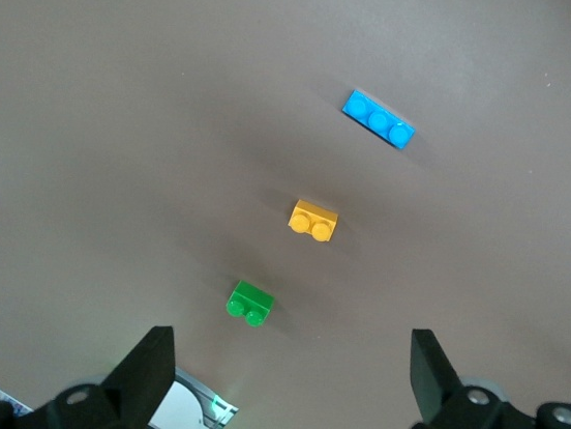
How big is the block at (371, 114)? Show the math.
True size ≈ 9.2 cm
Endpoints: (349, 100), (409, 140)
Size in the image = √((409 - 349)² + (140 - 100)²) = 72 px
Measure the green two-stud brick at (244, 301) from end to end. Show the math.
True size ≈ 6.2 cm
Endpoints: (231, 294), (268, 314)
Size in the image = √((268 - 231)² + (314 - 294)²) = 42 px
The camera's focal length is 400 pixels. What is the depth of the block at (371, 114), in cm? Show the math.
Depth = focal length × true size / size in the image = 400 × 9.2 / 72 = 51.1 cm
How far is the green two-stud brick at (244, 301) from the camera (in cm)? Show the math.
Depth = focal length × true size / size in the image = 400 × 6.2 / 42 = 59.0 cm
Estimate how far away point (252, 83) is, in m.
0.563
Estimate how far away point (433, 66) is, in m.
0.533
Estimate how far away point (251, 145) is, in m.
0.586
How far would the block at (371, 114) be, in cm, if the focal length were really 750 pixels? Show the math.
Depth = focal length × true size / size in the image = 750 × 9.2 / 72 = 95.8 cm
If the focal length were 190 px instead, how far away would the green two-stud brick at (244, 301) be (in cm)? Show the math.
Depth = focal length × true size / size in the image = 190 × 6.2 / 42 = 28.0 cm
